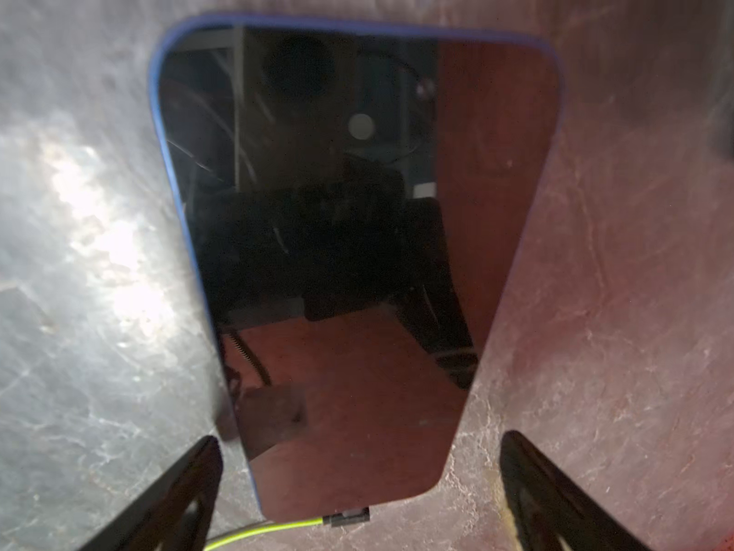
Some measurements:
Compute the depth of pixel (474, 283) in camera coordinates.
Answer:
Roughly 3.5in from the viewpoint.
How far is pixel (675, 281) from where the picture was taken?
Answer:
Close to 4.3in.
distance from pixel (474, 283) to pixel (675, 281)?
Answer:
3.2in or so.
